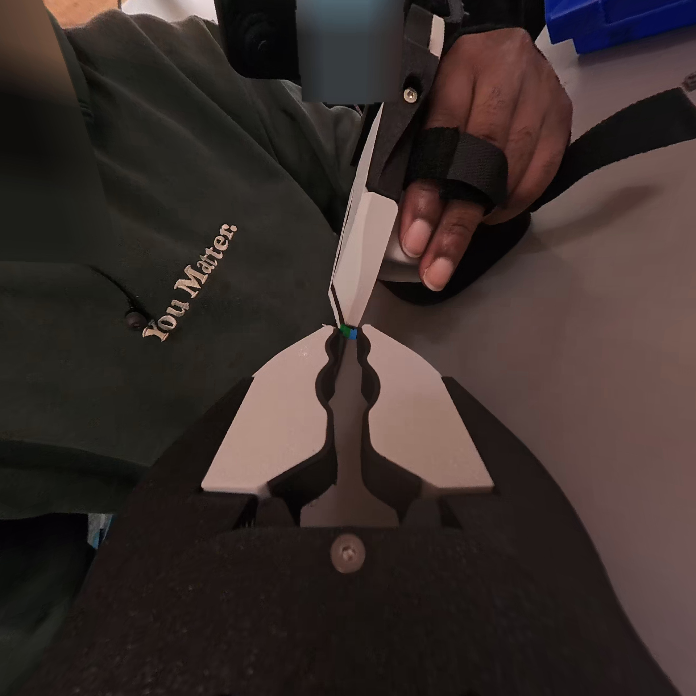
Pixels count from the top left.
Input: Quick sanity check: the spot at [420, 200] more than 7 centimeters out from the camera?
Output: Yes.
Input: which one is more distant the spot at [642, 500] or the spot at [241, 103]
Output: The spot at [241, 103].
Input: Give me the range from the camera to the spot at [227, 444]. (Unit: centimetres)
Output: 7.2 centimeters.
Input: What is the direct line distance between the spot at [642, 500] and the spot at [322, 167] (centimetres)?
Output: 36.4 centimeters.
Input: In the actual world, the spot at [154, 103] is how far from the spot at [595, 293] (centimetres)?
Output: 35.4 centimeters.
